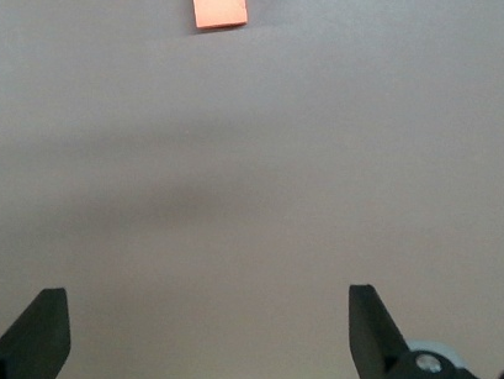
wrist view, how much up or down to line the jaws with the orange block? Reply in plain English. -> According to the wrist camera, the orange block sits relative to the claw's center line at 15 cm up.
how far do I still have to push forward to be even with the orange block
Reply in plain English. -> The forward distance from the fingertips along the gripper's pointing direction to the orange block is 41 cm.
